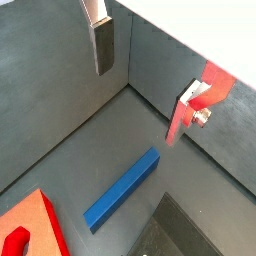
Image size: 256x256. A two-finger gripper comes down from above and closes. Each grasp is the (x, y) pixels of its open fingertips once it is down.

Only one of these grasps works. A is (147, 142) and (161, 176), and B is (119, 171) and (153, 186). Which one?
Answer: B

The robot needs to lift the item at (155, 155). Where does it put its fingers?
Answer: [[117, 178], [132, 202]]

